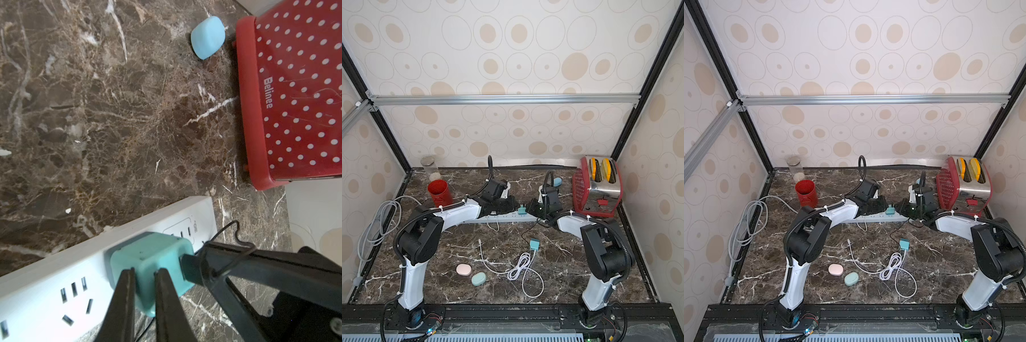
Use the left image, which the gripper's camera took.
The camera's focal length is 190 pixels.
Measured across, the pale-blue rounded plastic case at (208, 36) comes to 5.4 cm.
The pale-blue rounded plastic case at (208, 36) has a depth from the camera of 25.0 cm.
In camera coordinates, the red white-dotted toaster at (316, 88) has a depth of 25.1 cm.
